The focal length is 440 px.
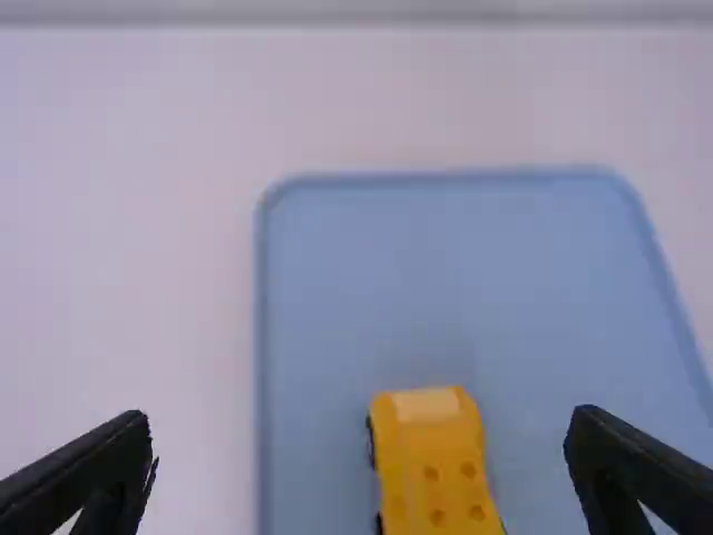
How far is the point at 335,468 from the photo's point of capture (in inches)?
9.30

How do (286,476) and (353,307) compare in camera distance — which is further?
(353,307)

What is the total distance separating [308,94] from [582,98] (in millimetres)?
216

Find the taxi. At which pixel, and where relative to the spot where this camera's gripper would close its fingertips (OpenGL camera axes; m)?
(435,468), offset (0.034, -0.052, -0.098)

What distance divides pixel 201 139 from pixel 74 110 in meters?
0.10

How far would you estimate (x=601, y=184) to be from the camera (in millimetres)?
313

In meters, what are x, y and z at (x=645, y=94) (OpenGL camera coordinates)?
(0.232, 0.144, -0.349)

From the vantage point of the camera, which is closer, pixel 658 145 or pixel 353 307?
pixel 353 307

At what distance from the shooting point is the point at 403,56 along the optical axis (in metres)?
0.35

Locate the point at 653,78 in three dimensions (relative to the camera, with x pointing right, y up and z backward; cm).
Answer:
(24.3, 16.0, -35.6)

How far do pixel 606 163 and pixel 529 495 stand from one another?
0.24 meters

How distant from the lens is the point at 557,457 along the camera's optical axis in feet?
0.78

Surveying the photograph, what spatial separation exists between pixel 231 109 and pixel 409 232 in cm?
16.2

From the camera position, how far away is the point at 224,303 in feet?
0.88

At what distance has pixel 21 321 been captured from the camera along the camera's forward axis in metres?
0.26

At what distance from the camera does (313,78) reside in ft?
1.11

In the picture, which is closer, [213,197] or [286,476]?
[286,476]

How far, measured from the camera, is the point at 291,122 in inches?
12.65
